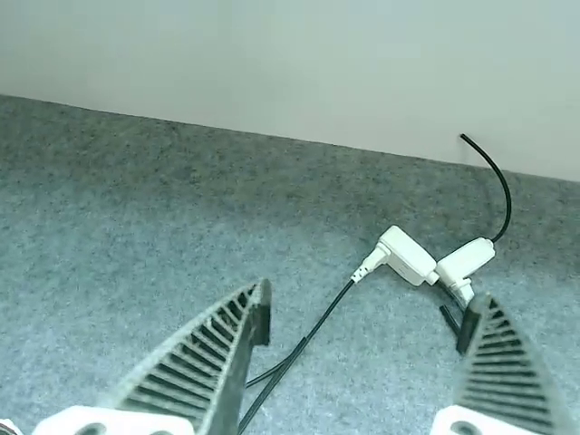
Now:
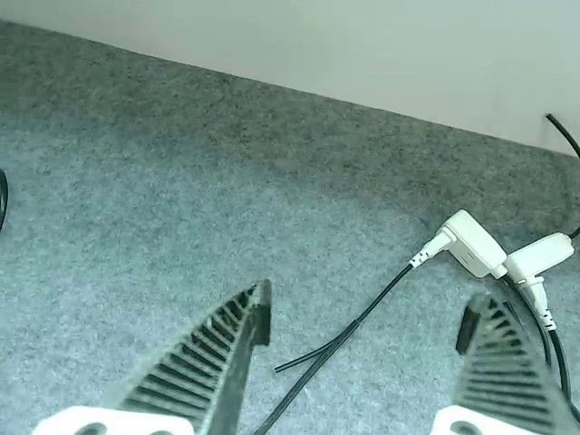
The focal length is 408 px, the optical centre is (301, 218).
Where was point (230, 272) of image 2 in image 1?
[186, 305]
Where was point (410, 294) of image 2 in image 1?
[355, 307]
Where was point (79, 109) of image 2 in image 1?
[35, 165]
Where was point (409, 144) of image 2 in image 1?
[345, 171]
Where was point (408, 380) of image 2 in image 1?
[358, 388]
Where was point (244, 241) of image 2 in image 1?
[198, 274]
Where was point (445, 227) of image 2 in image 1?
[380, 242]
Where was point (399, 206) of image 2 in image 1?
[340, 228]
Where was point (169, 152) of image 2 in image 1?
[124, 198]
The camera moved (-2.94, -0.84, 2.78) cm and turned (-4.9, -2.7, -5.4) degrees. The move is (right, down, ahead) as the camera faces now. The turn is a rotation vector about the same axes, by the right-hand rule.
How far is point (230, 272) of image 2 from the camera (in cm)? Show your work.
Same point in image 1: (186, 305)
Lens distortion: small
Without the rotation = (186, 305) rotated by (4.9, 2.7, 5.4) degrees = (202, 258)
Parallax in x = 202 − 230 = -28 px
Pixels from centre = 202 − 301 = -99 px
Depth = (focal length × move right − pixels from centre × move ahead) / parallax = (408 × (-2.94) − (-99) × 2.78) / (-28) = (-1199.52 − (-275.22)) / (-28) = -924.3 / (-28) = 33.0 cm
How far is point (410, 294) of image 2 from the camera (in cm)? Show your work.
Same point in image 1: (355, 307)
Lens distortion: small
Without the rotation = (355, 307) rotated by (4.9, 2.7, 5.4) degrees = (367, 277)
Parallax in x = 367 − 410 = -43 px
Pixels from centre = 367 − 301 = 66 px
Depth = (focal length × move right − pixels from centre × move ahead) / parallax = (408 × (-2.94) − 66 × 2.78) / (-43) = (-1199.52 − 183.48) / (-43) = -1383 / (-43) = 32.2 cm
